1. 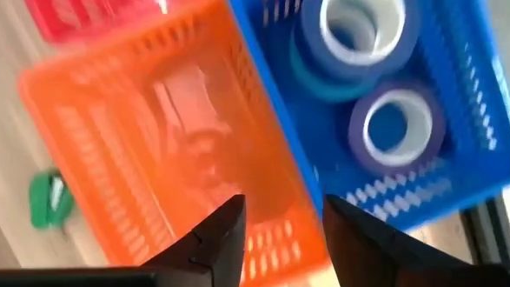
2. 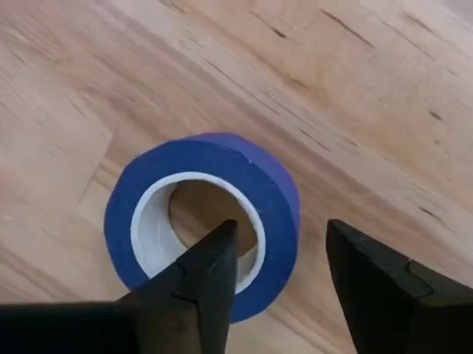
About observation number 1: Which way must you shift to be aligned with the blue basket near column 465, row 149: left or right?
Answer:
I'd say right.
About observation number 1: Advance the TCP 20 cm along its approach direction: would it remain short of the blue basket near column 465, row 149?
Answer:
No
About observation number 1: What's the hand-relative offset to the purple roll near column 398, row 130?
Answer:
8.4 cm to the right, 0.4 cm up and 9.2 cm forward to reach the purple roll near column 398, row 130.
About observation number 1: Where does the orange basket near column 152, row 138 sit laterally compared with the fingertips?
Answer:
Should be 8.5 cm to the left.
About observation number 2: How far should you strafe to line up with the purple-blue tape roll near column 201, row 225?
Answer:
Around 3.1 cm to the left.
